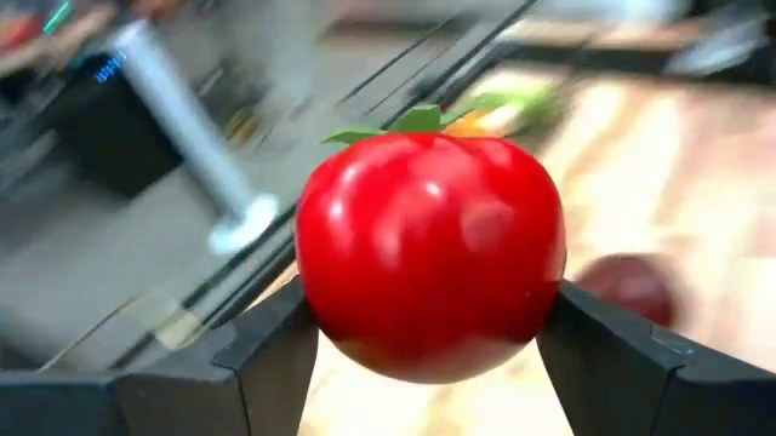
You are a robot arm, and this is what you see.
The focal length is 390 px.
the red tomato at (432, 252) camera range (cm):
7
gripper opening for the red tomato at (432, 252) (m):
0.06
